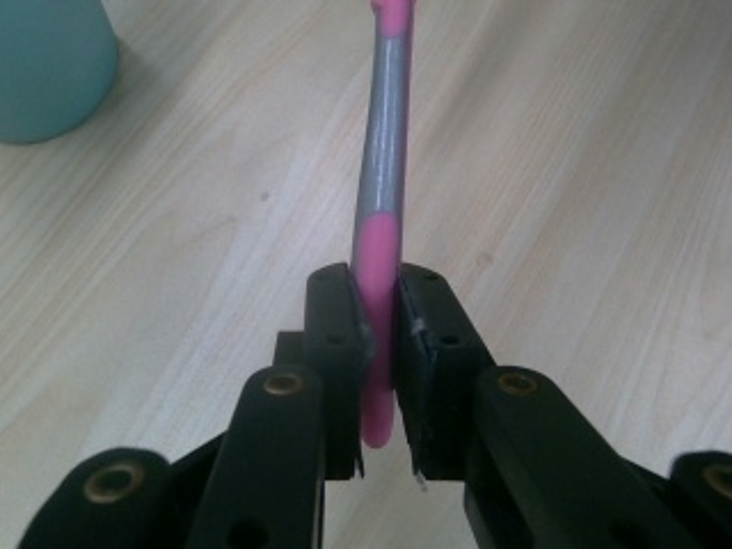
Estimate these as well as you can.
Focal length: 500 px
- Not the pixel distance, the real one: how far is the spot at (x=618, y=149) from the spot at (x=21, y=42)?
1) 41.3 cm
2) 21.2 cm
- 2)
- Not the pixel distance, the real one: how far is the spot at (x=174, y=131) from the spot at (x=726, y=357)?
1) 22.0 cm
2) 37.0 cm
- 1)
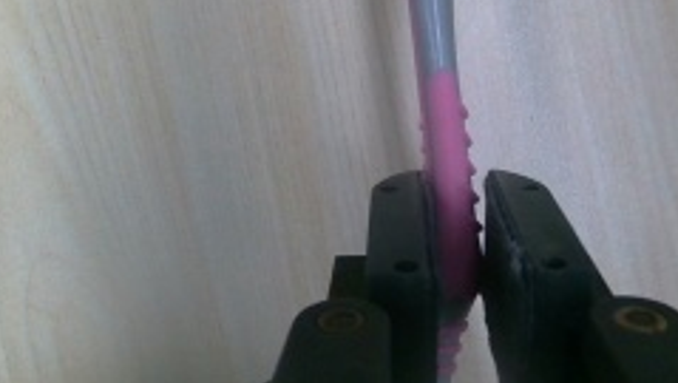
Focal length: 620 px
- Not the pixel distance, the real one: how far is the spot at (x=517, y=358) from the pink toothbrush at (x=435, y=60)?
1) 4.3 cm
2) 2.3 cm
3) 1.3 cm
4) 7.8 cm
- 1)
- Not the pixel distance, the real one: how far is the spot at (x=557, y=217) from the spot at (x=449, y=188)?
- 1.6 cm.
